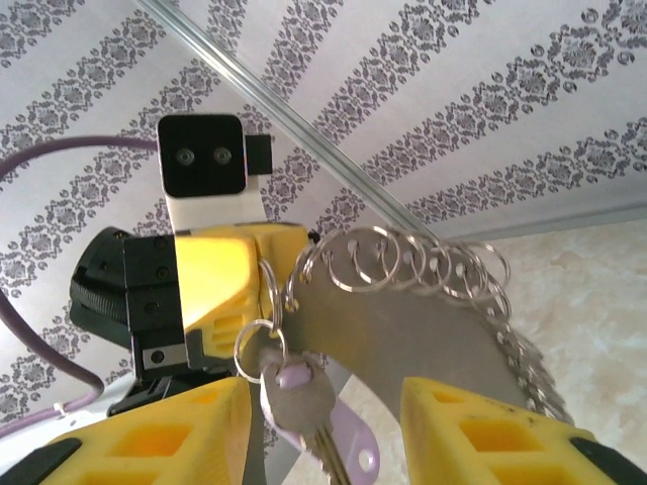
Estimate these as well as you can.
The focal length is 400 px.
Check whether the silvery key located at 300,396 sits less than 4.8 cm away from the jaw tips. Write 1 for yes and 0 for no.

1

